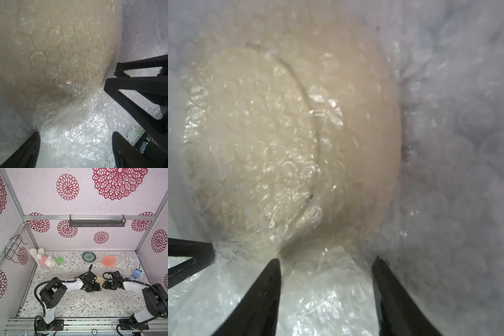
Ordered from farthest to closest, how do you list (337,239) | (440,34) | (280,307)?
(280,307) → (337,239) → (440,34)

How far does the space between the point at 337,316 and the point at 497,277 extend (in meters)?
0.084

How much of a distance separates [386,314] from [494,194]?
6.2 centimetres

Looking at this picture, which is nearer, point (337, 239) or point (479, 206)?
point (479, 206)

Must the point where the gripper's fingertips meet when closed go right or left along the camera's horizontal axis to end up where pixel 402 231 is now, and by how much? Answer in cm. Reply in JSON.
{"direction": "right", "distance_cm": 3.7}

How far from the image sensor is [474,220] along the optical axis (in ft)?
0.267

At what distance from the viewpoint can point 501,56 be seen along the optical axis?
0.071 meters

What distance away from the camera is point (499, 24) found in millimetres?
70

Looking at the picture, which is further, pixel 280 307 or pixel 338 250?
pixel 280 307

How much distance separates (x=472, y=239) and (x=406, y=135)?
4.9cm

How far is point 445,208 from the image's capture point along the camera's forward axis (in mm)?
85

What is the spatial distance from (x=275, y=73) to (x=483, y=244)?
11.4cm

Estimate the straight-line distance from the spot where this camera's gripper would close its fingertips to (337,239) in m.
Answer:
0.016

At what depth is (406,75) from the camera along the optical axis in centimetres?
8.3

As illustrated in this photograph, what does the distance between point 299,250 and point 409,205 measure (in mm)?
69

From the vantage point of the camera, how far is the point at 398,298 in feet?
0.233

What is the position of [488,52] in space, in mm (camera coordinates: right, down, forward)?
(57, -40, 72)

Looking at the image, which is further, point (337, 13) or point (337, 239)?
point (337, 239)

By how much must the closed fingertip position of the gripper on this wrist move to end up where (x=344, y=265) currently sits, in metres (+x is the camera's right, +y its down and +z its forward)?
(0.009, 0.001, 0.011)

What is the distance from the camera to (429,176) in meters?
0.085

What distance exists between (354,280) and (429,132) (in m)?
0.082

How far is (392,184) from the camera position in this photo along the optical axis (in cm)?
9.2

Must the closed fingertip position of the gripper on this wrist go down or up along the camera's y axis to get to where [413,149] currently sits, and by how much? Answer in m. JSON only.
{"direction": "up", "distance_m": 0.057}

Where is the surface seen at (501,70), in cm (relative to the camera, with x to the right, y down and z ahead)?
(6.1, -3.3, 7.2)

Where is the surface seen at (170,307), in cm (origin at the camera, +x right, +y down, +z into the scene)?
(-18.4, 14.4, 20.0)

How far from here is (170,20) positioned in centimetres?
13.7

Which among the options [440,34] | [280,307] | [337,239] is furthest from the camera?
[280,307]
